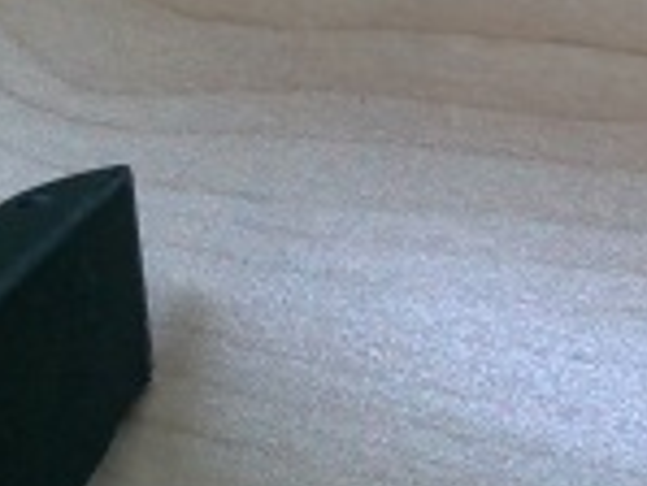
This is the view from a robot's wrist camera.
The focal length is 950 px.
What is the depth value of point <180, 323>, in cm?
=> 10.7
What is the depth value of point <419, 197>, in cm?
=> 11.0
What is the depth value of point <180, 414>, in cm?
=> 10.3
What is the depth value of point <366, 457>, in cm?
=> 9.9
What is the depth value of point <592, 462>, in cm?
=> 9.5
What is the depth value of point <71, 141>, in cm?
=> 11.8
